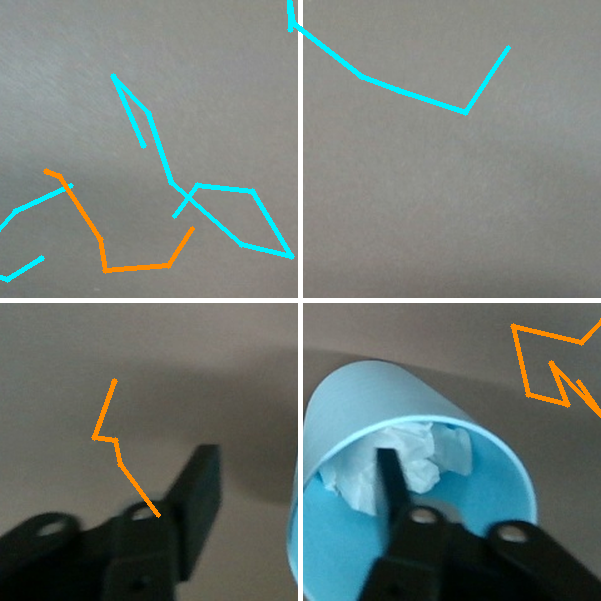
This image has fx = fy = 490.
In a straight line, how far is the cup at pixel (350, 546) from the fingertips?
about 33 mm

